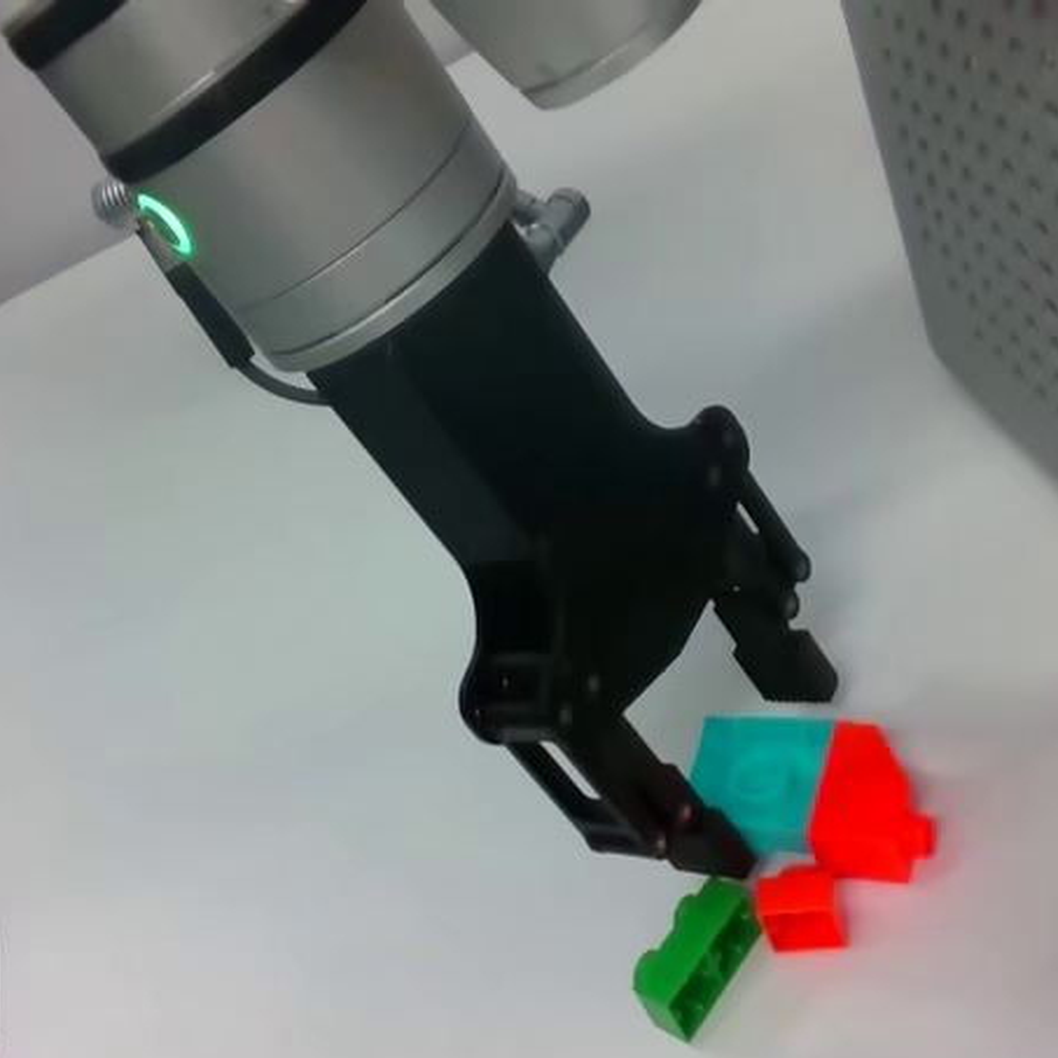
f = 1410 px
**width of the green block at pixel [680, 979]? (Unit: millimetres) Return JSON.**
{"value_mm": 15}

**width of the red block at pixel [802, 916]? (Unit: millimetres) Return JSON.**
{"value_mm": 16}

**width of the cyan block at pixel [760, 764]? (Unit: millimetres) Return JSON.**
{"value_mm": 28}

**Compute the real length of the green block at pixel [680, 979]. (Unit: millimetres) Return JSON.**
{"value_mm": 32}

